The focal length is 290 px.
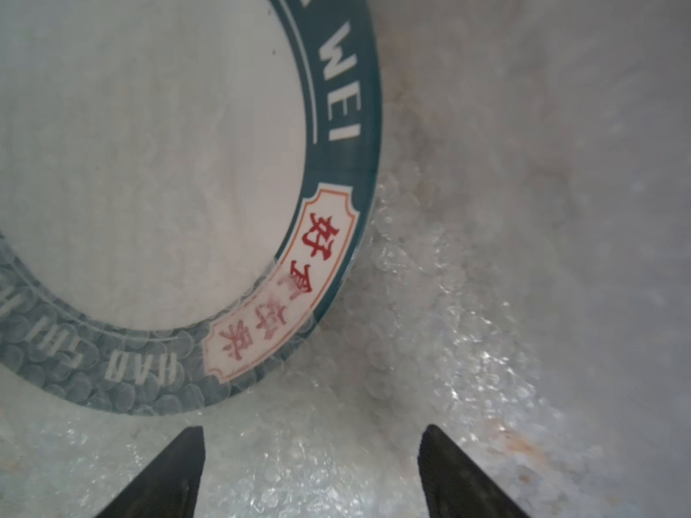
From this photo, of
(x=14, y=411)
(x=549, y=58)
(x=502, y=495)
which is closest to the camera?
(x=502, y=495)

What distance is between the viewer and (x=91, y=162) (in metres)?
0.095

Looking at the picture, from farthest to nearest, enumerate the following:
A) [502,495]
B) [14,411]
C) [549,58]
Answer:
1. [14,411]
2. [549,58]
3. [502,495]

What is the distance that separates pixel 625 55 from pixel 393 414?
0.394 ft

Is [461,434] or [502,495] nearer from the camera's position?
[502,495]

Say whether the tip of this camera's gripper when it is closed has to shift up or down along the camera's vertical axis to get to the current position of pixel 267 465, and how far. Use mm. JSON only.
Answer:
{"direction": "down", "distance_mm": 24}

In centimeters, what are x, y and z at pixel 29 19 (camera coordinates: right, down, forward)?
(-10.8, -7.7, 8.9)

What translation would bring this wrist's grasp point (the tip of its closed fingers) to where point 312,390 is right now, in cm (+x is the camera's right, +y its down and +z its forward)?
(-0.3, -0.7, 1.1)

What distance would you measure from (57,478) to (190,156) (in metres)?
0.150

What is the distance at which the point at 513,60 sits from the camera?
0.289 feet

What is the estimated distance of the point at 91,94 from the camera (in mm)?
92

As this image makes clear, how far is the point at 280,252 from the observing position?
0.321ft

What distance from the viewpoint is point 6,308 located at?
0.104m

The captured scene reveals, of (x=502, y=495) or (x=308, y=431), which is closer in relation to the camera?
(x=502, y=495)

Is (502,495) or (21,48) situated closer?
(502,495)

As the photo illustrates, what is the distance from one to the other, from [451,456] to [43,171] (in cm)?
16.1

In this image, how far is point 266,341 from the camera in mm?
101

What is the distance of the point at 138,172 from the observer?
0.095m

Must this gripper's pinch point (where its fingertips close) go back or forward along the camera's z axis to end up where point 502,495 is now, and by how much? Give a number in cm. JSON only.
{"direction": "back", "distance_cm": 2.8}

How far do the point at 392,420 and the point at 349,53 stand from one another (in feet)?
0.371

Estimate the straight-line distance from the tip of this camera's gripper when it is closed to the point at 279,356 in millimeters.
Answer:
25

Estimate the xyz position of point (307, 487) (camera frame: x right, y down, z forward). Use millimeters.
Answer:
(-15, 84, 111)

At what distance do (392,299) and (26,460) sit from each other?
0.178 metres

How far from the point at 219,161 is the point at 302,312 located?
56mm

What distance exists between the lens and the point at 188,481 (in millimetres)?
75

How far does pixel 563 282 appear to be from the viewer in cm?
9.7

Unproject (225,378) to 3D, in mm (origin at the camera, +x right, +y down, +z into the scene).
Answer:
(-45, 42, 104)
